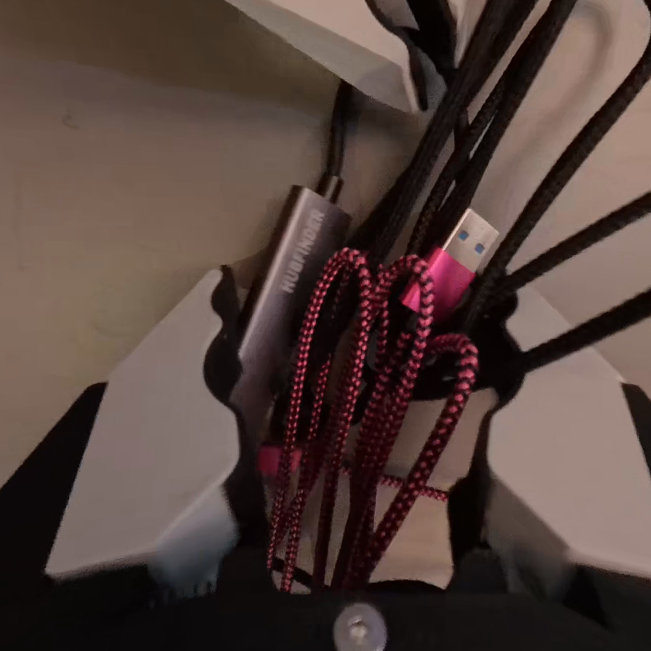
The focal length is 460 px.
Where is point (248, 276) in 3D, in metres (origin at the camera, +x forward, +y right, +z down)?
(0.154, -0.024, -0.016)

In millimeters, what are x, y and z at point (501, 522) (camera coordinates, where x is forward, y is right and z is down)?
(69, 27, 30)

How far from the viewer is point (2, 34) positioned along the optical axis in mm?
143

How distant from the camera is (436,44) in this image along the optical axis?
113 mm

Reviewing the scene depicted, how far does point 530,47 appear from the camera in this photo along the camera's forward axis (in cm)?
11.4

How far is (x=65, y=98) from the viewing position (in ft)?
0.477

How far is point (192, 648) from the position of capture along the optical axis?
0.050 metres

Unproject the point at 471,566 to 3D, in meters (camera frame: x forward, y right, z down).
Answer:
(0.058, 0.019, 0.031)

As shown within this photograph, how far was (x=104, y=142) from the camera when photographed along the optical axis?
14.8cm

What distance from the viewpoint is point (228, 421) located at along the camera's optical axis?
0.270 ft

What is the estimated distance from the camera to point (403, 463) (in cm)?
16.6

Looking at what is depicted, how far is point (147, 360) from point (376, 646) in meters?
0.067

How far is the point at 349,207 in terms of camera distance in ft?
0.477
